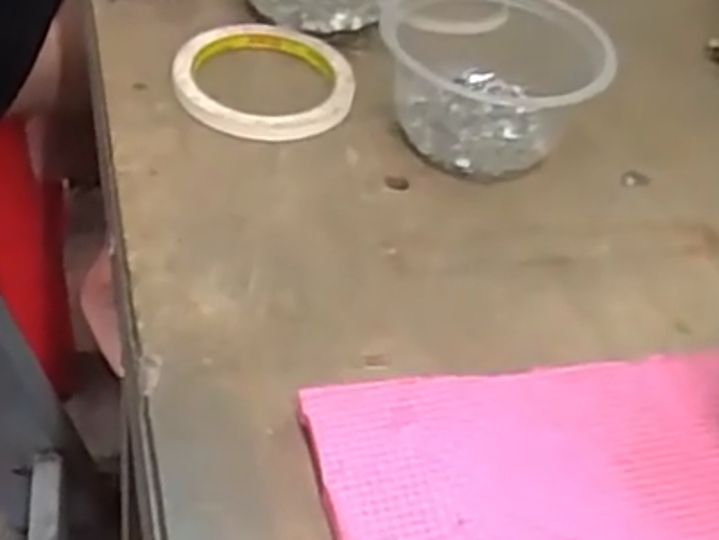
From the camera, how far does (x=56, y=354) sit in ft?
4.160

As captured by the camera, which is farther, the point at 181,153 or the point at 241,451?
the point at 181,153

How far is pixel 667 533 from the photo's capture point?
0.396 meters

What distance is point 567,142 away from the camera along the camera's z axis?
22.18 inches

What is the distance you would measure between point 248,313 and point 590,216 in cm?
18.6

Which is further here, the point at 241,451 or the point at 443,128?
the point at 443,128

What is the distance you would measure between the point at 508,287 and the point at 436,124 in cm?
10.6

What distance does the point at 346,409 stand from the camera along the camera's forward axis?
409 mm

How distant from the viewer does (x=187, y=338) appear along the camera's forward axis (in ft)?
1.439

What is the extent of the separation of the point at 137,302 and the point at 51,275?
2.905 feet

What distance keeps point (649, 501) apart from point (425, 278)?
0.457 ft

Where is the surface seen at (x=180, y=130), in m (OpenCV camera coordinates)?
(-0.093, -0.072, 0.541)

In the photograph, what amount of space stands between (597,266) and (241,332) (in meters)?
0.179

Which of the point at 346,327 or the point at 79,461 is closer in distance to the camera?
the point at 346,327

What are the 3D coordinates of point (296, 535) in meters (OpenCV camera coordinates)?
(-0.023, 0.094, 0.380)

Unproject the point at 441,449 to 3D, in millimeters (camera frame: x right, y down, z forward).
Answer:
(30, 67, 404)

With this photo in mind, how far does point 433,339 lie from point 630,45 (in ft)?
0.963

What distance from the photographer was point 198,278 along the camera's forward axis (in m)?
0.463

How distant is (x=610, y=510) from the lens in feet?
1.309

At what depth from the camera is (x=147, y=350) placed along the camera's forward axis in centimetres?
42.9

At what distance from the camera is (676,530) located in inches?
15.63

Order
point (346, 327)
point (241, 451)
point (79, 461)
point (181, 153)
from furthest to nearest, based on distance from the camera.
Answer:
1. point (79, 461)
2. point (181, 153)
3. point (346, 327)
4. point (241, 451)

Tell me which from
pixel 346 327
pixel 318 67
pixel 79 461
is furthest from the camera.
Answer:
pixel 79 461
